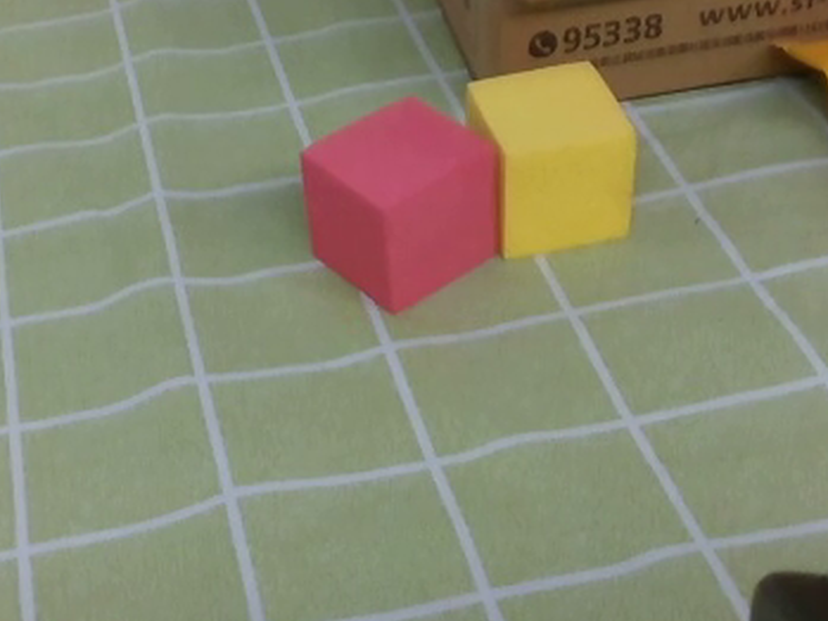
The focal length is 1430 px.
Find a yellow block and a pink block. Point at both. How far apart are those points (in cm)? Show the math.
Yellow block: pixel (553, 119), depth ≈ 39.0 cm
Pink block: pixel (402, 188), depth ≈ 37.2 cm
Difference across the image ≈ 4.7 cm
Depth difference = 39.0 - 37.2 = 1.8 cm
Straight-line distance = √(difference across the image² + depth difference²) = √(4.7² + 1.8²) = 5.0 cm
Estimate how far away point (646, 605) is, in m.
0.31
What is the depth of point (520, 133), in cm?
38.6
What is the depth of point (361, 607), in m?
0.32
